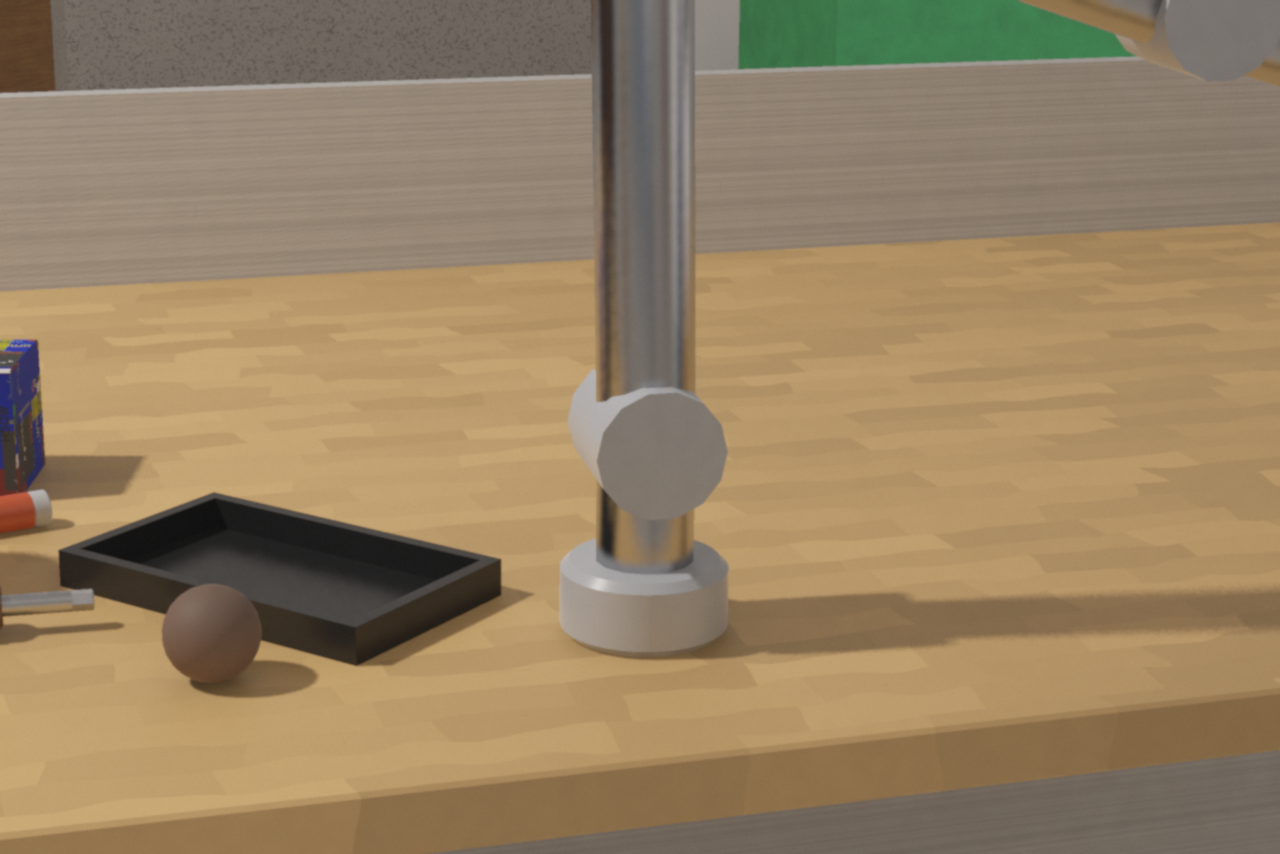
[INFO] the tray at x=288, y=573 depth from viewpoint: 1198 millimeters
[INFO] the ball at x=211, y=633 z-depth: 1049 millimeters
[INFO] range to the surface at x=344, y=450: 1406 millimeters
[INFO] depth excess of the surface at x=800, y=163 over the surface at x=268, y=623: 806 millimeters
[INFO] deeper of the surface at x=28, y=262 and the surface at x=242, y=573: the surface at x=28, y=262
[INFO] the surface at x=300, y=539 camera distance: 1235 millimeters
